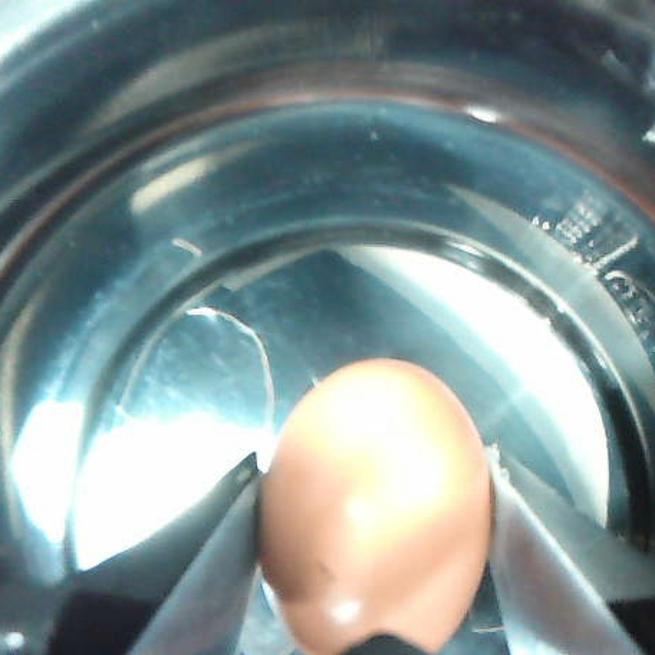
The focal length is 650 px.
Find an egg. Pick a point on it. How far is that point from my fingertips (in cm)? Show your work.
Where the fingertips would meet: at (374, 467), depth ≈ 13.4 cm
Egg: at (374, 510), depth ≈ 10.9 cm
Forward = object depth - fingertip depth = 10.9 - 13.4 = -2.5 cm
Right of the fingertips ≈ 0.0 cm
Down from the fingertips ≈ 0.2 cm
Distance = √(forward² + right² + down²) = √((-2.5)² + 0.0² + 0.2²) = 2.5 cm
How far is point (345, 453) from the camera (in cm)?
11.3
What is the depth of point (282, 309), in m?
0.183
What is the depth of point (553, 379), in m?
0.183
